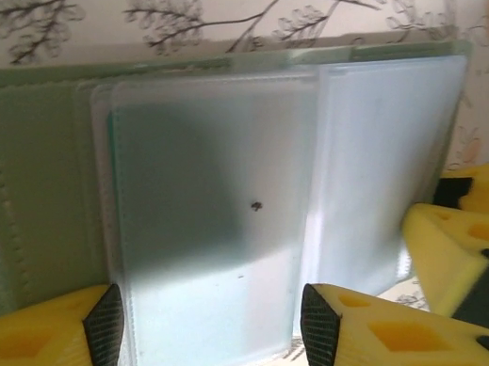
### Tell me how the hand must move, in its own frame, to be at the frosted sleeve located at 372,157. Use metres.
0.055 right, 0.021 up and 0.044 forward

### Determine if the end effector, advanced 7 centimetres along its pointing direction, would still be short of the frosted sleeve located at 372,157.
No.

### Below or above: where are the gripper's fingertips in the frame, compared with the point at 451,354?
Above.

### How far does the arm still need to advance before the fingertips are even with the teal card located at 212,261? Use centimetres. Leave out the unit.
1.3

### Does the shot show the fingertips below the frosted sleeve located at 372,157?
Yes.

